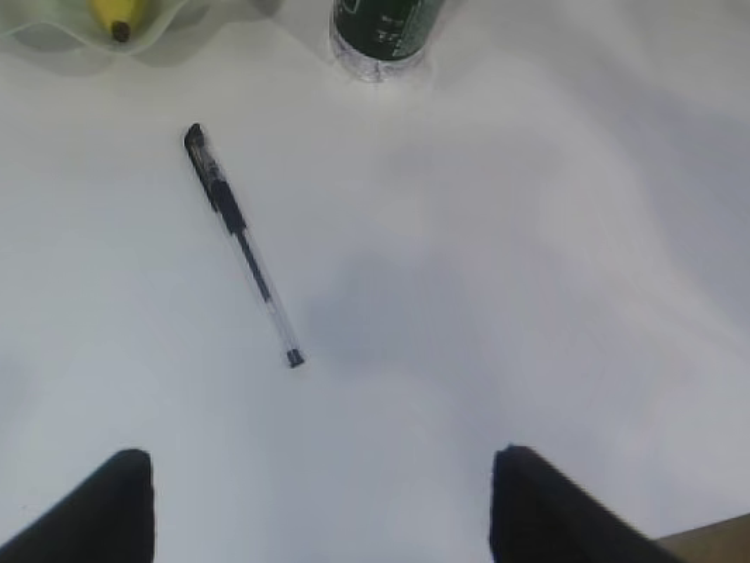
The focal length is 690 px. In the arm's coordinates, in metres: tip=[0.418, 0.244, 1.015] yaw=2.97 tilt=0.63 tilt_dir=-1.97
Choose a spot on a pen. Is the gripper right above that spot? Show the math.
Pen: pixel (208, 172)
Where the gripper would land: (239, 490)
Gap right in the image: about -0.023 m
Gap up in the image: about 0.175 m
Image right, in the arm's axes = (cos(yaw), sin(yaw)) = (cos(2.97), sin(2.97)) = (-0.985, 0.171)
Image up, in the arm's axes = (-sin(yaw), cos(yaw)) = (-0.171, -0.985)
Move = gap right * image right + gap up * image up = -0.023 * (-0.985, 0.171) + 0.175 * (-0.171, -0.985) = (-0.007, -0.176) m
New position = tip + move = (0.418, 0.244) + (-0.007, -0.176) = (0.411, 0.068) m
Distance to move = sqrt((-0.007)^2 + (-0.176)^2) = 0.176 m
Lined up (within 0.02 m)? 0.176 >= 0.02, so no
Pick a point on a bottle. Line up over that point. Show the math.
Bottle: pixel (377, 35)
Where the gripper would land: (239, 490)
Gap right in the image: about 0.065 m
Gap up in the image: about 0.245 m
Image right, in the arm's axes = (cos(yaw), sin(yaw)) = (cos(2.97), sin(2.97)) = (-0.985, 0.171)
Image up, in the arm's axes = (-sin(yaw), cos(yaw)) = (-0.171, -0.985)
Move = gap right * image right + gap up * image up = 0.065 * (-0.985, 0.171) + 0.245 * (-0.171, -0.985) = (-0.106, -0.230) m
New position = tip + move = (0.418, 0.244) + (-0.106, -0.230) = (0.312, 0.014) m
Distance to move = sqrt((-0.106)^2 + (-0.230)^2) = 0.253 m
Already lined up (within 0.02 m)? 0.253 >= 0.02, so no
